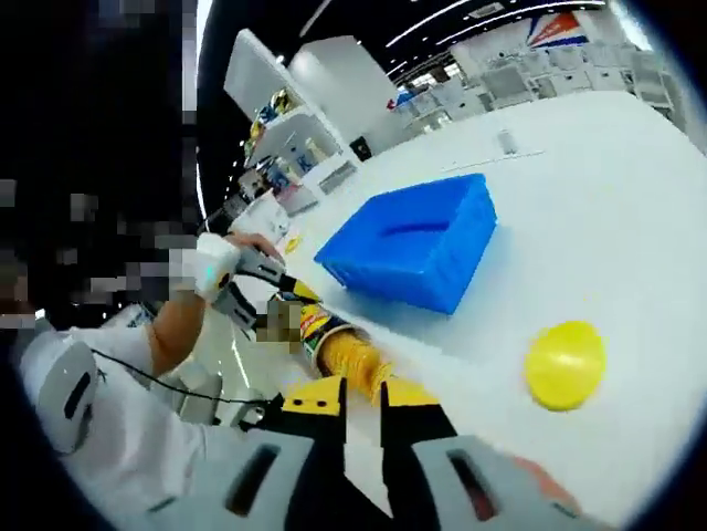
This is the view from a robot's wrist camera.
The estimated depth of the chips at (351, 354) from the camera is 19cm.
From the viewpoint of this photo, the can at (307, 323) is 24cm away.
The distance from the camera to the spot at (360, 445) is 17cm.
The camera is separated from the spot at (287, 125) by 113cm.
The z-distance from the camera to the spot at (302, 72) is 227cm.
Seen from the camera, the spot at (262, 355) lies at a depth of 38cm.
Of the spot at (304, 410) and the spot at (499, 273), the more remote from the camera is the spot at (499, 273).
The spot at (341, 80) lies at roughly 223cm from the camera.
